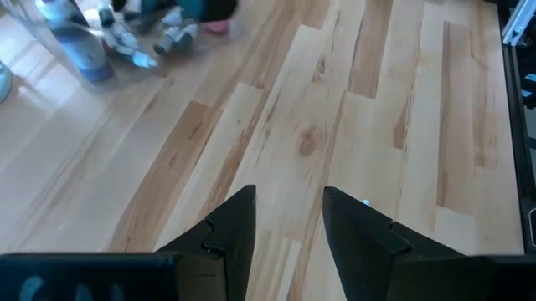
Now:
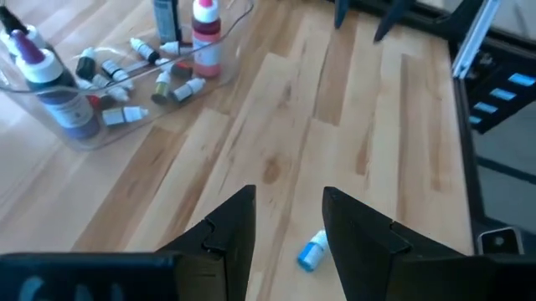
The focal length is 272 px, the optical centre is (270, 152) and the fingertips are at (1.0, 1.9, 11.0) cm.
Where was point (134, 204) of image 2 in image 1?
[175, 176]
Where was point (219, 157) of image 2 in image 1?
[254, 130]
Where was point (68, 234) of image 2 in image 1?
[117, 203]
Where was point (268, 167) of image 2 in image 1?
[303, 140]
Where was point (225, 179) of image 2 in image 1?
[261, 151]
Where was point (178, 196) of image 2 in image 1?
[217, 168]
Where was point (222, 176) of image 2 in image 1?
[258, 148]
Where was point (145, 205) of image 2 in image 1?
[186, 176]
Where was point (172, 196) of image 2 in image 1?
[211, 168]
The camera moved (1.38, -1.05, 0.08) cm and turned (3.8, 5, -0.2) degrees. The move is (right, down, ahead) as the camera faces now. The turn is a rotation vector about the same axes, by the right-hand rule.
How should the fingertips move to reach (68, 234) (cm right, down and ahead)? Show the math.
Match in image 1: (117, 203)
Lens distortion: small, but the point shifts too little to triangulate reliably
Depth ≈ 25.3 cm
Right of the camera ≈ -19.0 cm
Down from the camera ≈ 7.7 cm
Offset = (right, down, depth) - fingertips = (-19.0, 7.7, 25.3) - (1.0, 1.9, 11.0) = (-20.0, 5.8, 14.3) cm
Would closing now pinch that exact spot? no
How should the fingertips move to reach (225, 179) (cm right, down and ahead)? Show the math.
Match in image 1: (261, 151)
Lens distortion: small
Corrected for the turn = (261, 151) rotated by (-3.8, -5, 0.2) degrees = (237, 169)
Shift in x = 237 - 225 = 12 px
Pixels from centre = 237 - 270 = -33 px
Depth = (focal length · move right - pixels from centre · move ahead) / shift = (272 · 1.38 - (-33) · 0.08) / 12 = (375.36 - (-2.64)) / 12 = 378 / 12 = 31.5 cm
Right of the camera = (x - centre x) · depth / focal length = (225 - 270) · 31.5 / 272 = -5.2 cm
Down from the camera = (y - centre y) · depth / focal length = (179 - 152) · 31.5 / 272 = 3.1 cm
Offset = (right, down, depth) - fingertips = (-5.2, 3.1, 31.5) - (1.0, 1.9, 11.0) = (-6.2, 1.2, 20.5) cm
Would closing now pinch that exact spot? no
